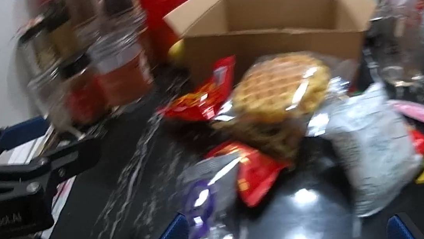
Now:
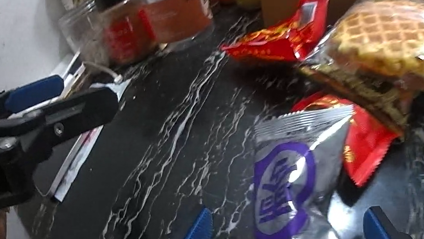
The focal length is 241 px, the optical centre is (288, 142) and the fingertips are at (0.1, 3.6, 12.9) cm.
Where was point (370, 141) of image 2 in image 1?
[260, 173]
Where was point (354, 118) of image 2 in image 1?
[248, 158]
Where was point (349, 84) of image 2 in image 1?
[246, 133]
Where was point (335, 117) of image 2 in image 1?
[230, 160]
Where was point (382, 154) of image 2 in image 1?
[272, 181]
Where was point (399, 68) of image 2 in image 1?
[274, 117]
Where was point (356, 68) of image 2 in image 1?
[248, 121]
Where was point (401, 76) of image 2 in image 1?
[282, 121]
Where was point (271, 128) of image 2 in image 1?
[193, 171]
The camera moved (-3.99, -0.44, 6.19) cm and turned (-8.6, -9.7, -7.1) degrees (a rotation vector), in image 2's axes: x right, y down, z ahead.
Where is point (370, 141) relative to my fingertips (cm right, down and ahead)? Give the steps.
Same point in image 1: (260, 173)
Lens distortion: small
With the camera's turn undone = (260, 173) rotated by (8.6, 9.7, 7.1) degrees = (300, 135)
Parallax in x = 300 - 370 = -70 px
Pixels from centre = 300 - 288 = 12 px
Depth = (focal length * move right - pixels from centre * move ahead) / parallax = (241 * (-3.99) - 12 * 6.19) / (-70) = (-961.59 - 74.28) / (-70) = -1035.87 / (-70) = 14.8 cm
Right of the camera ~ 5.3 cm
Down from the camera ~ -0.1 cm
Offset = (right, down, depth) - fingertips = (5.3, -0.1, 14.8) - (0.1, 3.6, 12.9) = (5.2, -3.7, 1.9) cm
Between the fingers? no
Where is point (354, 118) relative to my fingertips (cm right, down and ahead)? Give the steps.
Same point in image 1: (248, 158)
Lens distortion: small
With the camera's turn undone = (248, 158) rotated by (8.6, 9.7, 7.1) degrees = (290, 119)
Parallax in x = 290 - 354 = -64 px
Pixels from centre = 290 - 288 = 2 px
Depth = (focal length * move right - pixels from centre * move ahead) / parallax = (241 * (-3.99) - 2 * 6.19) / (-64) = (-961.59 - 12.38) / (-64) = -973.97 / (-64) = 15.2 cm
Right of the camera = (x - centre x) * depth / focal length = (354 - 288) * 15.2 / 241 = 4.2 cm
Down from the camera = (y - centre y) * depth / focal length = (118 - 142) * 15.2 / 241 = -1.5 cm
Offset = (right, down, depth) - fingertips = (4.2, -1.5, 15.2) - (0.1, 3.6, 12.9) = (4.1, -5.1, 2.3) cm
Between the fingers? no
